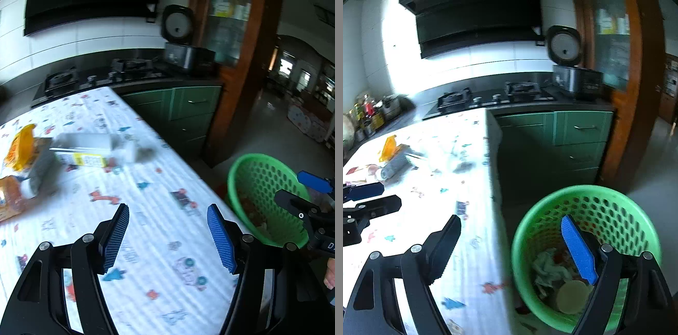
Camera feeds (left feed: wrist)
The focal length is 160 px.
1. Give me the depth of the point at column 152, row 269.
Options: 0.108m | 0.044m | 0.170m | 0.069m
0.170m
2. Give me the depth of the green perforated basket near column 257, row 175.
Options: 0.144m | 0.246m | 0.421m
0.421m
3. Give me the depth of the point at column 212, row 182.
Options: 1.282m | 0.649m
1.282m
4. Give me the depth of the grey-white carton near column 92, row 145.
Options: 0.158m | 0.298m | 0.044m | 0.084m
0.298m
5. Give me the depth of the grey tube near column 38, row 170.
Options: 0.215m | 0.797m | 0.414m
0.215m
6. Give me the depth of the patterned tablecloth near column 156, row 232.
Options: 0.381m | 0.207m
0.207m
